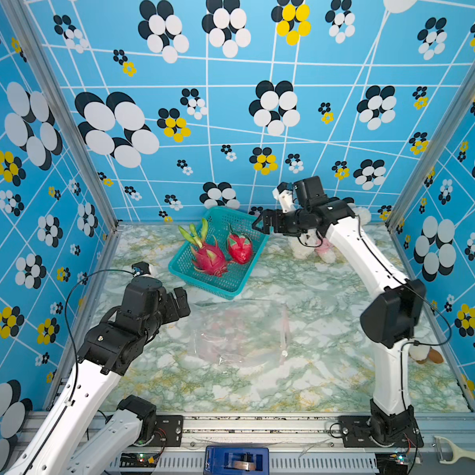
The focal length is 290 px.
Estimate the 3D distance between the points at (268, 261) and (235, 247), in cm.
15.5
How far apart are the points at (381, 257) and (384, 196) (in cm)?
70.0
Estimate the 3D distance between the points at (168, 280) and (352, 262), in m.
0.662
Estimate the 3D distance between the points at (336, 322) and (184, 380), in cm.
50.7
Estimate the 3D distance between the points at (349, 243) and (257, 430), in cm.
54.7
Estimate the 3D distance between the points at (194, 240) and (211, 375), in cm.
43.5
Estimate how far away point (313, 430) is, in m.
0.766
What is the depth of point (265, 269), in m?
1.081
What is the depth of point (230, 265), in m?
1.094
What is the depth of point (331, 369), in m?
0.852
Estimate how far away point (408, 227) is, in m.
1.166
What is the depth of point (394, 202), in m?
1.180
